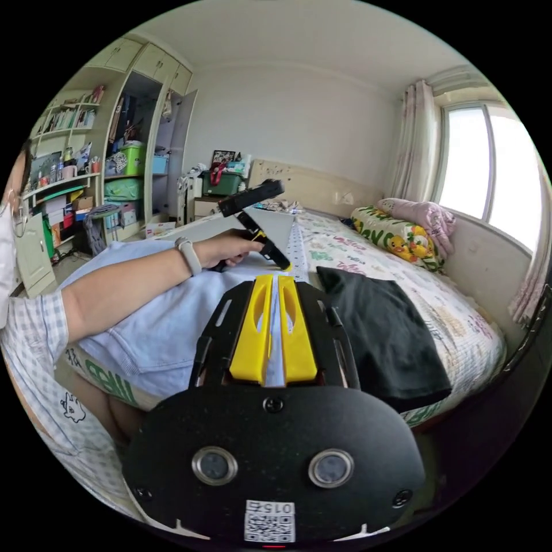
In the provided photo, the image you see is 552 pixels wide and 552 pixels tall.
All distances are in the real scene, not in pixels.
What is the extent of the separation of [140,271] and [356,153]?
325.2 centimetres

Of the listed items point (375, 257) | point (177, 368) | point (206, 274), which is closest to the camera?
point (177, 368)

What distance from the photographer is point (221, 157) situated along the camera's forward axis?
223.2cm

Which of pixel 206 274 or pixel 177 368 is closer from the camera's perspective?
pixel 177 368

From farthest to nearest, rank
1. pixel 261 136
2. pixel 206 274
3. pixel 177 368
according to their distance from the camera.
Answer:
pixel 261 136 > pixel 206 274 > pixel 177 368

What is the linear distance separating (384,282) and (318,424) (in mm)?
646

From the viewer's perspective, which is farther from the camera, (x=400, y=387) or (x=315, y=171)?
(x=315, y=171)

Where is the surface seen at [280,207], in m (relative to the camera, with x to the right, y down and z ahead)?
(0.059, -0.989, 2.093)

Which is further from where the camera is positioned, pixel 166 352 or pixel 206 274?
pixel 206 274

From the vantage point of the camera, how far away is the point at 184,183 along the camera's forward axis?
6.411 ft

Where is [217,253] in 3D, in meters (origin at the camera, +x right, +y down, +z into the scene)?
(-0.120, -0.053, 0.313)

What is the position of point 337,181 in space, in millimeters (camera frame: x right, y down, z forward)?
(1042, -1675, 2345)

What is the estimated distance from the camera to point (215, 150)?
2166mm

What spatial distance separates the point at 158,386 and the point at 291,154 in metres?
3.043

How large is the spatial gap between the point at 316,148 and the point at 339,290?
2.824m

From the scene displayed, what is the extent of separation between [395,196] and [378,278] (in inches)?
84.33

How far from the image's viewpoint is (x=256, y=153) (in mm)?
2217

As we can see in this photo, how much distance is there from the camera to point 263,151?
219.3 cm

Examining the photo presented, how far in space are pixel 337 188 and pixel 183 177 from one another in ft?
8.204

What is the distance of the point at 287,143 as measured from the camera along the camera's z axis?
6.905 feet

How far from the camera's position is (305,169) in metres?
2.289

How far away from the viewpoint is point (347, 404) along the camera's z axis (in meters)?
0.043

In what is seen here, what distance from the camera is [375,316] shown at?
1.229ft
